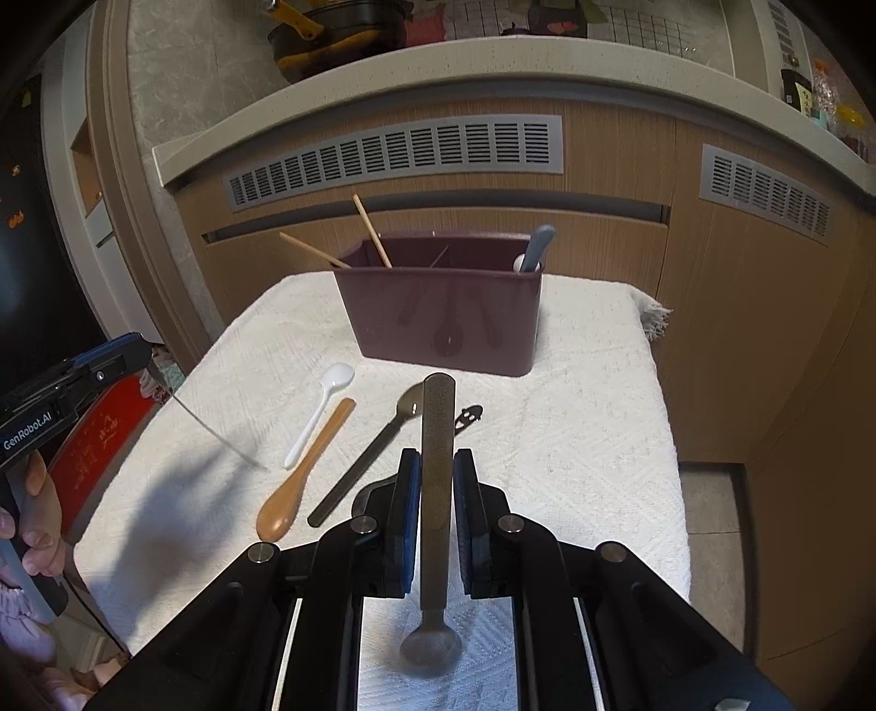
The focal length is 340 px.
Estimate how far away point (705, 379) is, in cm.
46.4
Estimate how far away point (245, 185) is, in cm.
47.9
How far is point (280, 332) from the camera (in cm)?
41.6
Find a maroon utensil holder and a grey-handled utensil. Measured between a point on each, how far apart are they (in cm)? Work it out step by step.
Maroon utensil holder: at (451, 302), depth ≈ 27.0 cm
Grey-handled utensil: at (409, 406), depth ≈ 28.9 cm
Offset in the image plane ≈ 9.3 cm
Depth offset = 28.9 − 27.0 = 1.9 cm
Total distance = √(offset in the image plane² + depth offset²) = √(9.3² + 1.9²) = 9.5 cm
